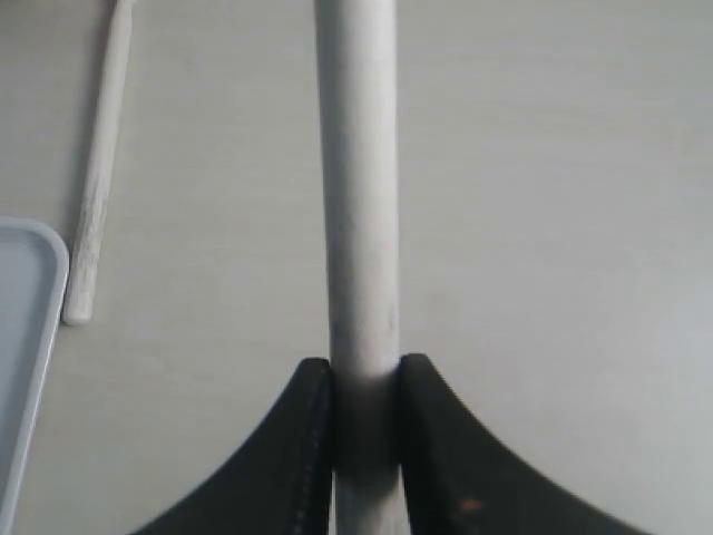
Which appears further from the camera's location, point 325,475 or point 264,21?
point 264,21

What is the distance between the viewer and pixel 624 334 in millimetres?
333

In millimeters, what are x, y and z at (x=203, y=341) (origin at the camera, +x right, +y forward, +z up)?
(-87, 317, -55)

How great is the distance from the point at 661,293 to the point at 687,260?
0.098 feet

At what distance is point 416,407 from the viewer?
0.304 feet

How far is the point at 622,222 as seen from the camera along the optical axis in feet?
1.156

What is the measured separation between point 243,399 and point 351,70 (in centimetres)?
25.3

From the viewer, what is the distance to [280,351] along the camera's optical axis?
1.045 feet

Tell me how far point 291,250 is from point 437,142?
0.391ft

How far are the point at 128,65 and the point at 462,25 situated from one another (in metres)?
0.227

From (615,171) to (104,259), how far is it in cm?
32.5

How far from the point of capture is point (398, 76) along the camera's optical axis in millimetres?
371

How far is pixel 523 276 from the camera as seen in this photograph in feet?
1.110

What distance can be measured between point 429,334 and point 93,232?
0.210 meters

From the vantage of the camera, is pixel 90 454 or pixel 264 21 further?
pixel 264 21

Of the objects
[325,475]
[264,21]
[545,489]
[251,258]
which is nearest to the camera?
[545,489]

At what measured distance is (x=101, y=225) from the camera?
1.089 feet

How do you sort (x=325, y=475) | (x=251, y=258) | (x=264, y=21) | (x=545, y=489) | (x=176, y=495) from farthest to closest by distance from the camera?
(x=264, y=21)
(x=251, y=258)
(x=176, y=495)
(x=325, y=475)
(x=545, y=489)

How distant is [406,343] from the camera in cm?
32.3

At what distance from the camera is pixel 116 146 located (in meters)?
0.346

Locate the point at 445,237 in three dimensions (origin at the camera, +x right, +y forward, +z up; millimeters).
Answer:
(56, 342, 5)

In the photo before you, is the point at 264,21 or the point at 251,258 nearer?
the point at 251,258

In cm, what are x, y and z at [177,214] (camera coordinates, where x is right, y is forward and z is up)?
(-10.8, 33.6, 1.9)
